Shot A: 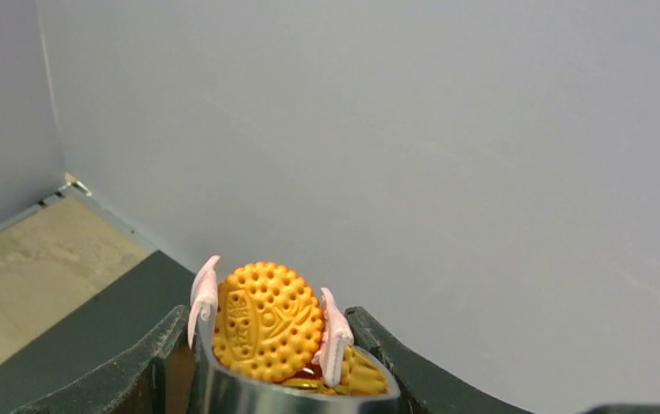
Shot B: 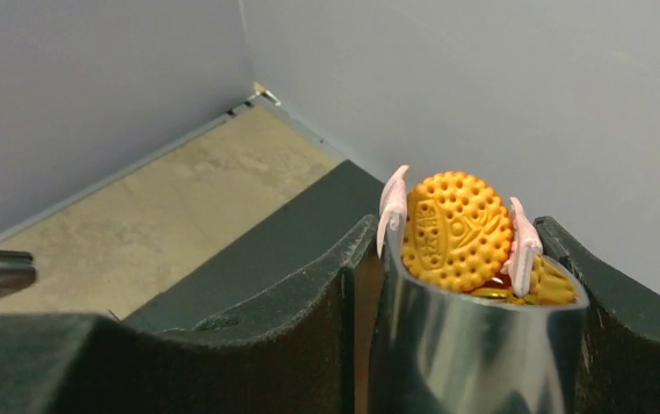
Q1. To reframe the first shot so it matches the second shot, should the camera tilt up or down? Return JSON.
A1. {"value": "down"}

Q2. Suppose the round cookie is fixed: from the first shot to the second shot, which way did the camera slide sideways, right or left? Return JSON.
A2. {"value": "left"}

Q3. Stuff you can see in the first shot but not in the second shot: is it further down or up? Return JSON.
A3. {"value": "up"}

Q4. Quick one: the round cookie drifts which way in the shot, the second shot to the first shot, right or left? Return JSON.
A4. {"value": "left"}

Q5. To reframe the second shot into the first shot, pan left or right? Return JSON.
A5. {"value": "right"}

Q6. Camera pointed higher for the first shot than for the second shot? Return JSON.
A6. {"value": "yes"}

